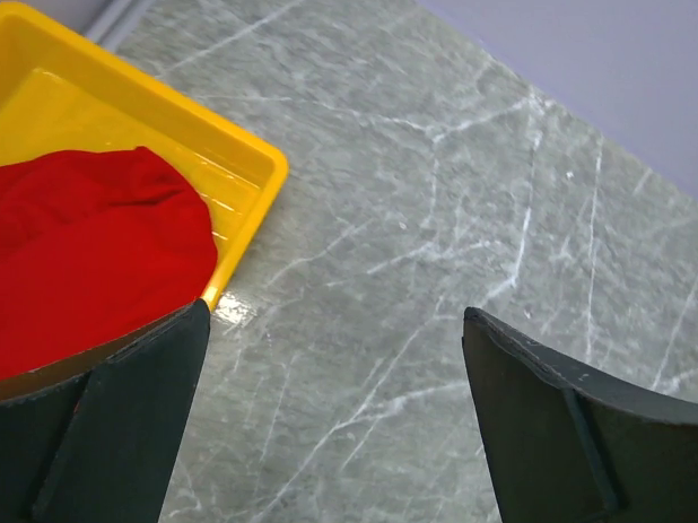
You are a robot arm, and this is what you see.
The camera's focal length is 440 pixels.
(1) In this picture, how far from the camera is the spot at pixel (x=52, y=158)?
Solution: 0.352 meters
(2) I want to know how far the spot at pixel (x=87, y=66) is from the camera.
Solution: 0.357 meters
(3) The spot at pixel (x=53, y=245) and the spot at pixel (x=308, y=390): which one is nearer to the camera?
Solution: the spot at pixel (x=53, y=245)
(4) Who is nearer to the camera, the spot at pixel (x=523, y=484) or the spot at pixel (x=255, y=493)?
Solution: the spot at pixel (x=523, y=484)
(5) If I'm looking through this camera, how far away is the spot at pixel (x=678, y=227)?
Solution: 0.605 meters
